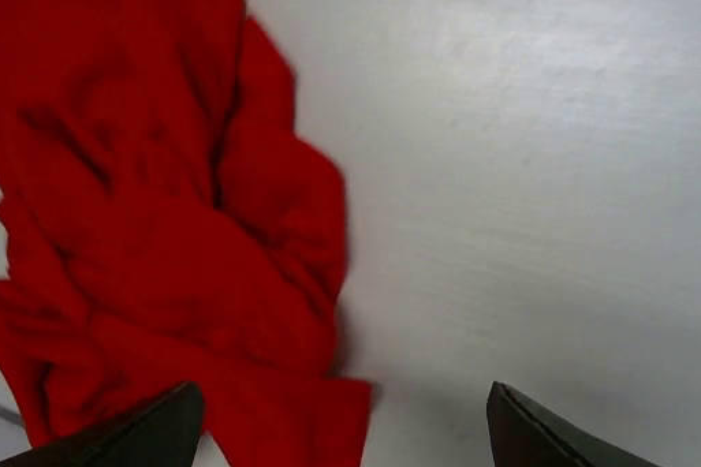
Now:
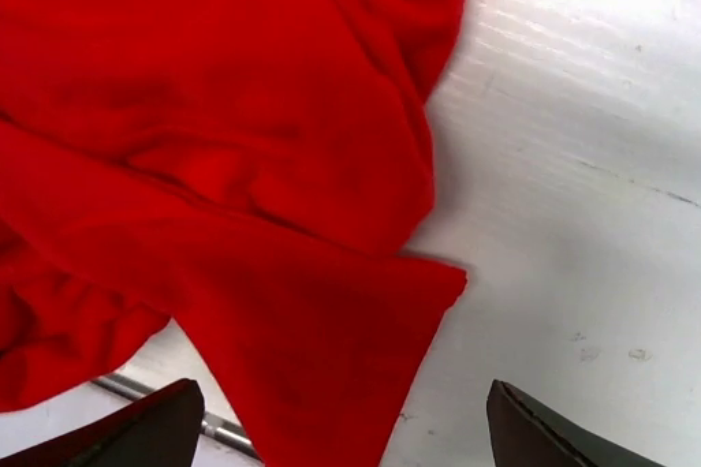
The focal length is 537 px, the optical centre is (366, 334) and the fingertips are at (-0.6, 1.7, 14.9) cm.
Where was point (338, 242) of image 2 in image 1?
[292, 370]
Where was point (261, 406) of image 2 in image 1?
out of view
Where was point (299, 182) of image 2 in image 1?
[266, 340]
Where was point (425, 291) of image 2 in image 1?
[348, 398]
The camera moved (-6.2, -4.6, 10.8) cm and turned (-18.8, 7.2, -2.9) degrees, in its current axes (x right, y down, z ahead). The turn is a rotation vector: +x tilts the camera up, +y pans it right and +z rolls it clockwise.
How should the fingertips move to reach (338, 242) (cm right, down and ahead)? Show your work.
Same point in image 1: (292, 370)
Lens distortion: small
With the camera's turn undone = (292, 370) rotated by (18.8, -7.2, 2.9) degrees = (220, 183)
Parallax in x = 220 - 338 = -118 px
Pixels from centre = 220 - 366 = -146 px
Depth = (focal length * move right - pixels from centre * move ahead) / parallax = (537 * (-6.2) - (-146) * 10.8) / (-118) = (-3329.4 - (-1576.8)) / (-118) = -1752.6 / (-118) = 14.9 cm
Right of the camera = (x - centre x) * depth / focal length = (338 - 366) * 14.9 / 537 = -0.8 cm
Down from the camera = (y - centre y) * depth / focal length = (242 - 334) * 14.9 / 537 = -2.6 cm
From the fingertips = (right, down, depth) - fingertips = (-0.8, -2.6, 14.9) - (-0.6, 1.7, 14.9) = (-0.2, -4.3, 0.0) cm
Is that point where the fingertips would close? no
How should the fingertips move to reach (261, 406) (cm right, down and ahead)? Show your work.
Same point in image 1: out of view, so can't triangulate
Depth: about 19.3 cm
Right of the camera = (x - centre x) * depth / focal length = (261 - 366) * 19.3 / 537 = -3.8 cm
Down from the camera = (y - centre y) * depth / focal length = (406 - 334) * 19.3 / 537 = 2.6 cm
From the fingertips = (right, down, depth) - fingertips = (-3.8, 2.6, 19.3) - (-0.6, 1.7, 14.9) = (-3.2, 0.9, 4.4) cm
Is that point where the fingertips would close? no
